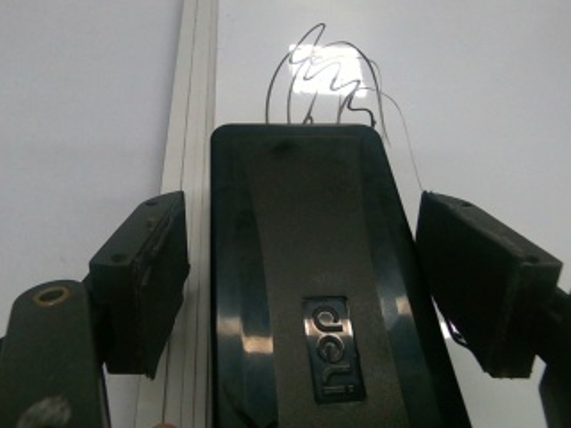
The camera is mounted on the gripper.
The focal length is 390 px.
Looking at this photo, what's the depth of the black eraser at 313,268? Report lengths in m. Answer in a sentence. The depth is 0.088 m.
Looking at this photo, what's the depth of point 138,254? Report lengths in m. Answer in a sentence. The depth is 0.070 m.
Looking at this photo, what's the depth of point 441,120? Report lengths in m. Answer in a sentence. The depth is 0.165 m.
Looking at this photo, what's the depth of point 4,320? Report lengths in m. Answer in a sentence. The depth is 0.110 m.
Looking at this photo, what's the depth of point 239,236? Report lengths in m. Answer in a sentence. The depth is 0.091 m.
